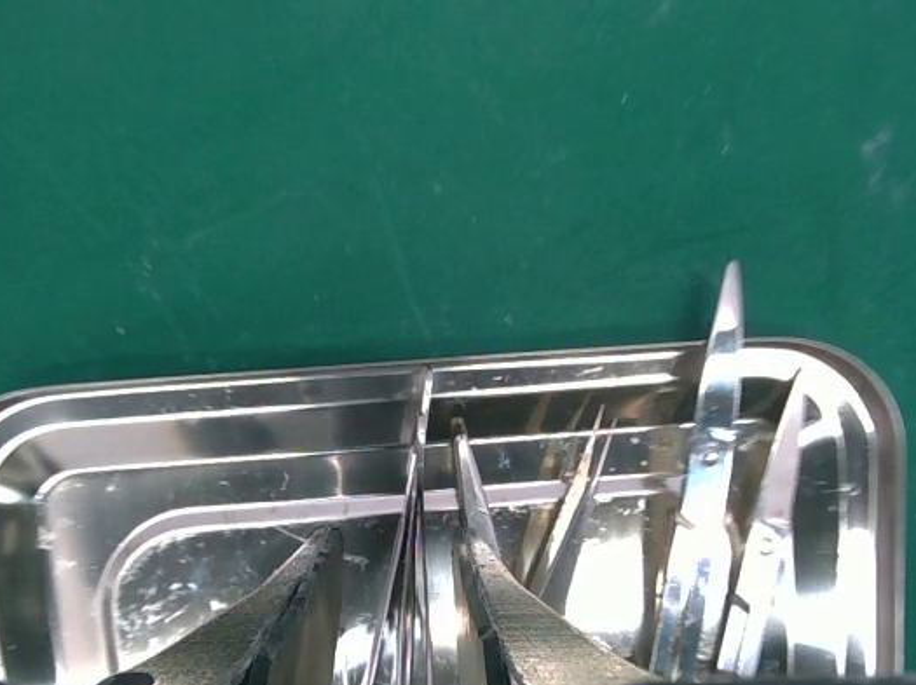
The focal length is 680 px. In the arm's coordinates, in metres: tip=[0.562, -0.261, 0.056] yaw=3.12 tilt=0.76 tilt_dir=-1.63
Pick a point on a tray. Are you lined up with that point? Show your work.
Tray: at (89, 518)
Where the gripper would land if it went straight down: (399, 508)
Error right in the image ≈ -0.080 m
Error up in the image ≈ -0.002 m
Image right, in the arm's axes = (cos(yaw), sin(yaw)) = (cos(3.12), sin(3.12)) = (-1.000, 0.022)
Image up, in the arm's axes = (-sin(yaw), cos(yaw)) = (-0.022, -1.000)
Move = error right × image right + error up × image up = -0.080 × (-1.000, 0.022) + (-0.002) × (-0.022, -1.000) = (0.080, 0.000) m
Target = tip + move = (0.562, -0.261) + (0.080, 0.000) = (0.642, -0.261) m
Length of the move = √(0.080² + 0.000²) = 0.080 m
Lined up (within 0.02 m)? 0.080 ≥ 0.02, so no
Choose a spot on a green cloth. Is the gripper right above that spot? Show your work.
Green cloth: at (121, 187)
Where the gripper would land if it went straight down: (399, 508)
Error right in the image ≈ -0.068 m
Error up in the image ≈ 0.081 m
Image right, in the arm's axes = (cos(yaw), sin(yaw)) = (cos(3.12), sin(3.12)) = (-1.000, 0.022)
Image up, in the arm's axes = (-sin(yaw), cos(yaw)) = (-0.022, -1.000)
Move = error right × image right + error up × image up = -0.068 × (-1.000, 0.022) + 0.081 × (-0.022, -1.000) = (0.066, -0.082) m
Target = tip + move = (0.562, -0.261) + (0.066, -0.082) = (0.628, -0.343) m
Length of the move = √(0.066² + (-0.082)²) = 0.105 m
Lined up (within 0.02 m)? 0.105 ≥ 0.02, so no
